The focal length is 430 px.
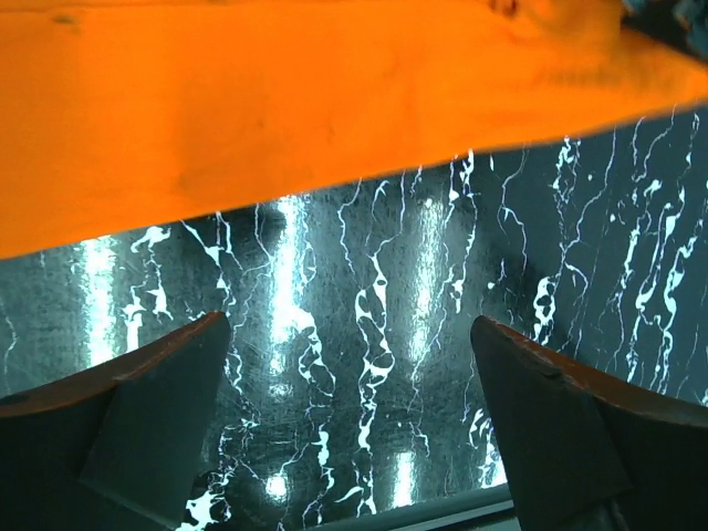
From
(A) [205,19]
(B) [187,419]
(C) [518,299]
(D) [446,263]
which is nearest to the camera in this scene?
(B) [187,419]

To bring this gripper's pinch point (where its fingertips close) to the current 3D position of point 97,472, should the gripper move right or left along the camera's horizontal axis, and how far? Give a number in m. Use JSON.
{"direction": "left", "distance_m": 0.043}

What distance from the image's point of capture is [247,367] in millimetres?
286

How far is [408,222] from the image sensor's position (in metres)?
0.305

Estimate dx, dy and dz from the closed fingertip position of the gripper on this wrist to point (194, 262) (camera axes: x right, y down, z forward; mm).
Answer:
(-95, -23, 109)

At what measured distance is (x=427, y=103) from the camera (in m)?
0.284

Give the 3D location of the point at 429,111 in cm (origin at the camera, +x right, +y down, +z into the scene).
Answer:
(4.9, -10.5, 28.5)

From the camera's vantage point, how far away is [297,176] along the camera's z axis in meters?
0.268

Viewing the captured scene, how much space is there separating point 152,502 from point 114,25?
22.7cm

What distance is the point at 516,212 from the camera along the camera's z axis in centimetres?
33.8

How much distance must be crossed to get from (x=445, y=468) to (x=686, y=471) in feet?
1.159

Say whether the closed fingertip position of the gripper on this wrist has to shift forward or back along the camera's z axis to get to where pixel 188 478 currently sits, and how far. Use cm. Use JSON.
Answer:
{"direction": "back", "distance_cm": 3.3}

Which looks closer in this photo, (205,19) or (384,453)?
(205,19)

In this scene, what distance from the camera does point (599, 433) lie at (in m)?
0.075

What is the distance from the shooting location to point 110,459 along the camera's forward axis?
0.258 ft

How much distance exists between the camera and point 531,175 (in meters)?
0.335

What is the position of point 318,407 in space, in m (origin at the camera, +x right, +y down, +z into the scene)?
(-0.027, 0.100, 0.313)

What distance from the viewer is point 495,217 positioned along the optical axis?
0.331 metres

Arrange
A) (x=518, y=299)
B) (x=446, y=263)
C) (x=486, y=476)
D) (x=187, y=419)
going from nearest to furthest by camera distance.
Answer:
(x=187, y=419) < (x=446, y=263) < (x=518, y=299) < (x=486, y=476)

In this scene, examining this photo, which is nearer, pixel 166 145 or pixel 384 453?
pixel 166 145

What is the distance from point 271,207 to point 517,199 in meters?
0.191

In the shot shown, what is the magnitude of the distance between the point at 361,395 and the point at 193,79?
238mm

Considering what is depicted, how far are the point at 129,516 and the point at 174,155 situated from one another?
199 millimetres

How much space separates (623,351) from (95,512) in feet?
1.549

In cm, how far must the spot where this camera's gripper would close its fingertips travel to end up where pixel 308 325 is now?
15.1

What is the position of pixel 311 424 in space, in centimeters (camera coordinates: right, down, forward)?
(-3.2, 11.3, 31.4)

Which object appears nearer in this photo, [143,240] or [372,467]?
[143,240]
